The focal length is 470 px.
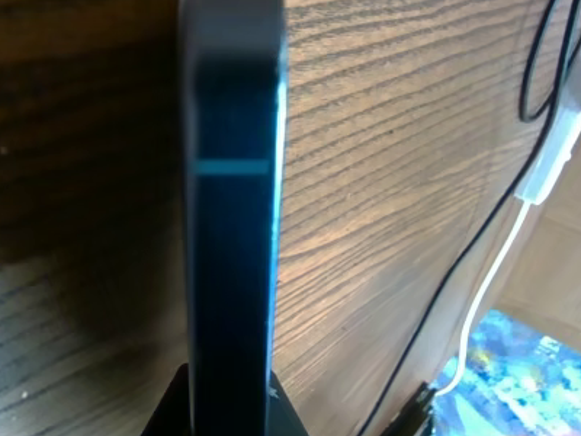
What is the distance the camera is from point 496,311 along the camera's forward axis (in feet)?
3.33

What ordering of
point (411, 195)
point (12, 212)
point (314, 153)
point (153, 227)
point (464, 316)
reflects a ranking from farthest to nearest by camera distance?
point (464, 316) → point (411, 195) → point (314, 153) → point (153, 227) → point (12, 212)

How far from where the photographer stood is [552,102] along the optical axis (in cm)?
45.3

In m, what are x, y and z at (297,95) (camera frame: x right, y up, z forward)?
(0.001, 0.035, 0.135)

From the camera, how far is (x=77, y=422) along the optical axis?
118 mm

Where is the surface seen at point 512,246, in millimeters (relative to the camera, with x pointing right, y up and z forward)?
(328, -43, 748)

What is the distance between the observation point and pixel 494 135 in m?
0.35

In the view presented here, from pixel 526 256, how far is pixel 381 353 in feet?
2.26

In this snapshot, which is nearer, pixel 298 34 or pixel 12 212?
pixel 12 212

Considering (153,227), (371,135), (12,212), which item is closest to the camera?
(12,212)

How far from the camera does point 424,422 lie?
1.990 ft

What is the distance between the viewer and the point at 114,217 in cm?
9.9

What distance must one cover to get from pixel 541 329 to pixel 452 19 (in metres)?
0.92

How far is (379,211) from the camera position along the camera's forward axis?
0.755ft

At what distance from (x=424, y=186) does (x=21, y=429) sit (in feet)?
0.74

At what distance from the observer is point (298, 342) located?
0.22 m

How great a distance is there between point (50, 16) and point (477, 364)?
1.15 metres

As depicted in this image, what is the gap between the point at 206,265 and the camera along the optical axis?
0.173ft

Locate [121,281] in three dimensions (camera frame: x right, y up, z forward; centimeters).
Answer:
(-4.0, -1.5, 10.9)

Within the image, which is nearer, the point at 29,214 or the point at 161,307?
the point at 29,214

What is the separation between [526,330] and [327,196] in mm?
959

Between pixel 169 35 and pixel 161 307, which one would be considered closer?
pixel 169 35

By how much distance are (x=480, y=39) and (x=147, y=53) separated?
200mm
